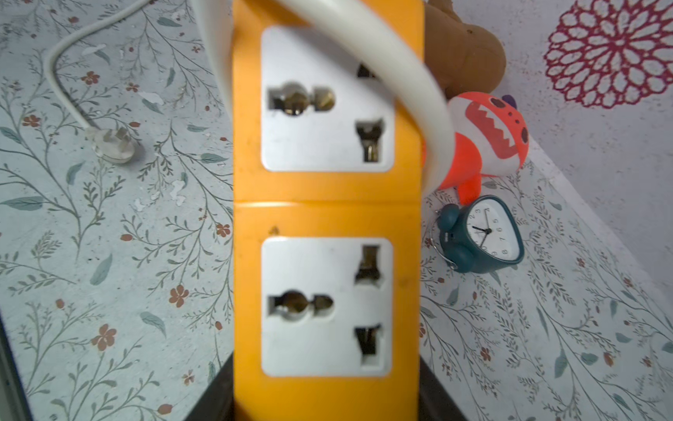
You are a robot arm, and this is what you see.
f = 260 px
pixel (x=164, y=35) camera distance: 365 mm
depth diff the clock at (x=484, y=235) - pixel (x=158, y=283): 88 mm
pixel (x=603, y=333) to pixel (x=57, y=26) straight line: 860 mm
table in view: yep
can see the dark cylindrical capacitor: nope
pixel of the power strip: (x=327, y=206)
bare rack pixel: not in frame
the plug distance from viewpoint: 261 mm
